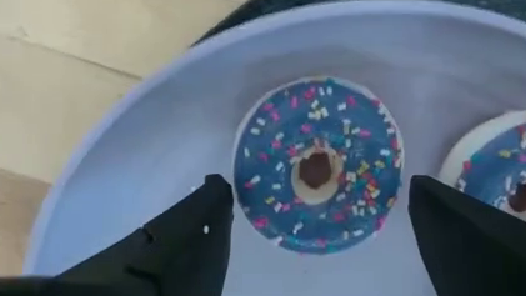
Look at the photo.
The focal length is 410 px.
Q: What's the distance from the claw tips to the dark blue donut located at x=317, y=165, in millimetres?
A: 9
